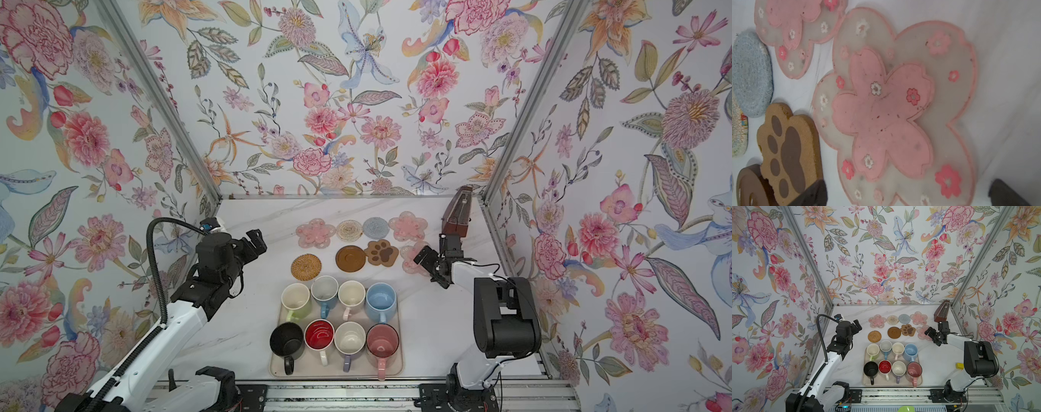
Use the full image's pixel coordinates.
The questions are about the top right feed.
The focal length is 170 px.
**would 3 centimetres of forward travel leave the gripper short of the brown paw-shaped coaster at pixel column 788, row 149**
yes

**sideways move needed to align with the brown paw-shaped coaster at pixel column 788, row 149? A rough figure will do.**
13 centimetres to the left

